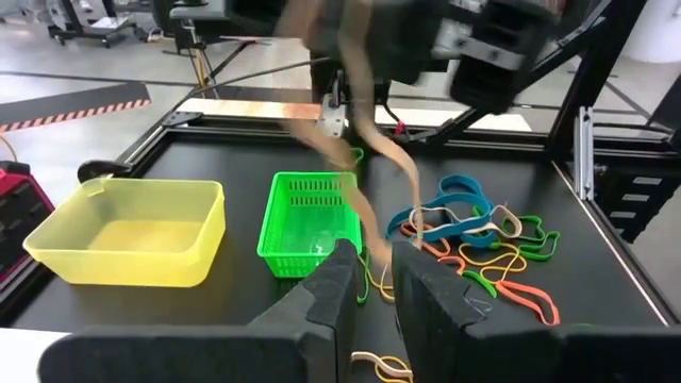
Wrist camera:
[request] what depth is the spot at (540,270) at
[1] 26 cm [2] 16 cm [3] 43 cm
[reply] [3] 43 cm
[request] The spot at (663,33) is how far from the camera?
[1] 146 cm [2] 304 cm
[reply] [2] 304 cm
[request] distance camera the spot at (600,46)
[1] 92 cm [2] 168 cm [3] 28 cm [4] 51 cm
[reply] [4] 51 cm
